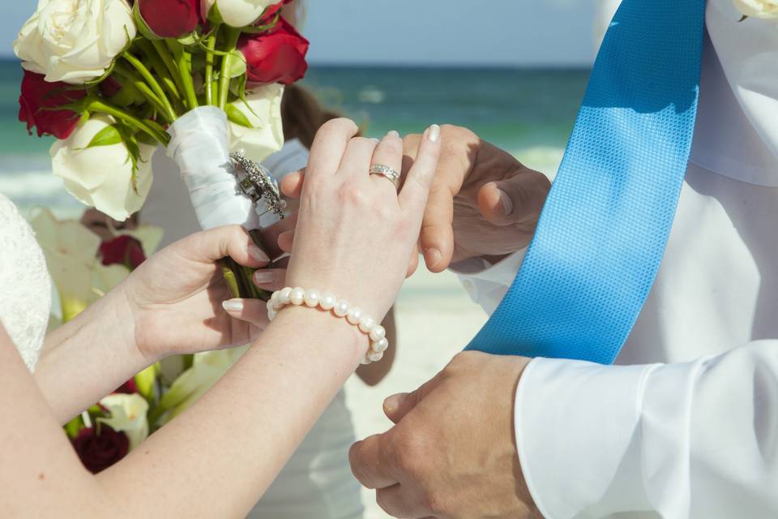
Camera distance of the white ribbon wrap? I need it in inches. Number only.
32

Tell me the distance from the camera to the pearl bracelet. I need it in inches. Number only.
28

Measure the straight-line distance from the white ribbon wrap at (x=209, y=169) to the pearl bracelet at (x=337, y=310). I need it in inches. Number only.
6

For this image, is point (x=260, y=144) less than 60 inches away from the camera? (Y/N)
Y

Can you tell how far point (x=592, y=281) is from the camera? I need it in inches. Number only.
32

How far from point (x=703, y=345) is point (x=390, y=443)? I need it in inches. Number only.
8

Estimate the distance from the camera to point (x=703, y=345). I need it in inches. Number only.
31

